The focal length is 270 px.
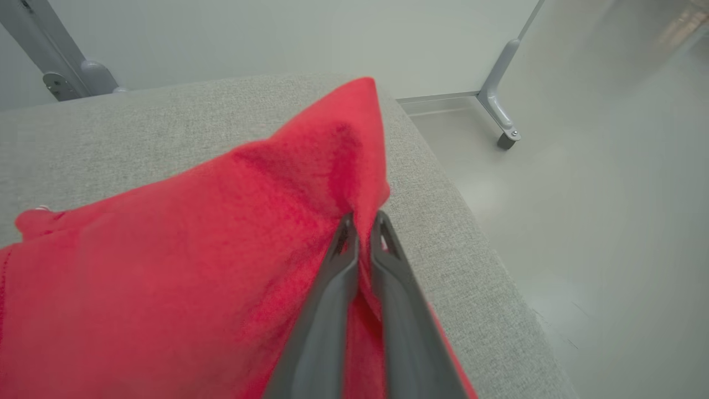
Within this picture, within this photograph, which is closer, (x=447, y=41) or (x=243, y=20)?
(x=243, y=20)

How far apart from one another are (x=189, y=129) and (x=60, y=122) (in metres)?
0.108

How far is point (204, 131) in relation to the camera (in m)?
0.241

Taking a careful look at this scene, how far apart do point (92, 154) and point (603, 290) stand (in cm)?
77.3

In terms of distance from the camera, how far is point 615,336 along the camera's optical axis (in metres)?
0.463

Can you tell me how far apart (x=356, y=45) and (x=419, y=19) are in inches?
6.23

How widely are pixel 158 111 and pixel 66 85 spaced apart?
0.425 m

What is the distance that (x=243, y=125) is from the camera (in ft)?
0.832

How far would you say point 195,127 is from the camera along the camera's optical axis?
9.52 inches

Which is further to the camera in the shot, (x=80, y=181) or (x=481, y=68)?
(x=481, y=68)

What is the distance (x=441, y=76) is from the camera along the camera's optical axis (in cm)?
76.6

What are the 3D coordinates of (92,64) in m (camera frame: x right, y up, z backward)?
(-0.467, 0.240, -0.462)

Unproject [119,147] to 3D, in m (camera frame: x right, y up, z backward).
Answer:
(-0.190, 0.042, -0.215)

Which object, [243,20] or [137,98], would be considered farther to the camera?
[243,20]

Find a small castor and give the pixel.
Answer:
(506,141)

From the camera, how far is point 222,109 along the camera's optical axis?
0.858 ft

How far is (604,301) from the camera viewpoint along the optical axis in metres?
0.495

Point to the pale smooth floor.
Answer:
[582,194]

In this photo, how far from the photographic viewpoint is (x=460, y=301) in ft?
0.565
